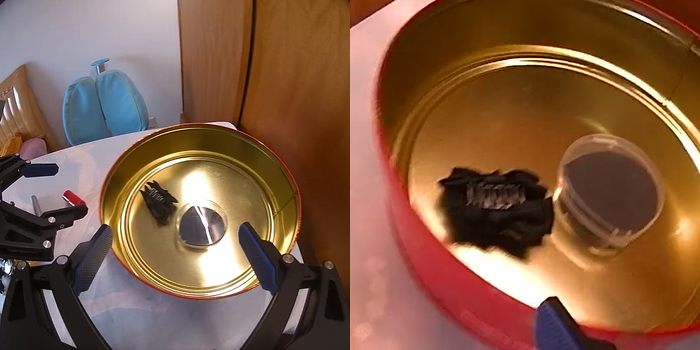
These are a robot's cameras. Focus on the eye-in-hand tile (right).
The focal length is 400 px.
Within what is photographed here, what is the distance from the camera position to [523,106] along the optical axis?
32.0cm

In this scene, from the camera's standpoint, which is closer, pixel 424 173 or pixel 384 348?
pixel 384 348

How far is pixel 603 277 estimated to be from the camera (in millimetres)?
249

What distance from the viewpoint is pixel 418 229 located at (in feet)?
0.53

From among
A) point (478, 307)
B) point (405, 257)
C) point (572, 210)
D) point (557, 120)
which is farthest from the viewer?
point (557, 120)

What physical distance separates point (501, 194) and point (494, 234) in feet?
0.09

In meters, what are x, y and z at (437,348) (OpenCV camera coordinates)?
(-0.044, 0.096, 0.204)

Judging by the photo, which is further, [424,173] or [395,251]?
[424,173]

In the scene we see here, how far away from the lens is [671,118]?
0.35 meters

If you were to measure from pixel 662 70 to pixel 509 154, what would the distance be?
0.538 ft

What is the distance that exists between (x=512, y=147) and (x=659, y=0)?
21.8cm

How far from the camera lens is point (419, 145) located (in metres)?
0.27

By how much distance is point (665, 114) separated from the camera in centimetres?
34.9

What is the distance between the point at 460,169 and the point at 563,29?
0.564 ft

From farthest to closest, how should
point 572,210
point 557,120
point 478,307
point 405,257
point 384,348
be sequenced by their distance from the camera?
point 557,120 > point 572,210 > point 405,257 > point 384,348 > point 478,307

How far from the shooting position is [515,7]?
11.90 inches

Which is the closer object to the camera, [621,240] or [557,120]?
[621,240]

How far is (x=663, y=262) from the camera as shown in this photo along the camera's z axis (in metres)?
0.27

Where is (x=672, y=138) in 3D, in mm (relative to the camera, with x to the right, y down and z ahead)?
(133, -33, 338)

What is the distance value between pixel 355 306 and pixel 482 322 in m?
0.08

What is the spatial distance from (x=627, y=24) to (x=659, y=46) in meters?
0.03

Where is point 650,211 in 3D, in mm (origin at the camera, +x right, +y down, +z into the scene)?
(84, 22, 254)

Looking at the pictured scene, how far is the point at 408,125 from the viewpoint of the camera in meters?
0.27
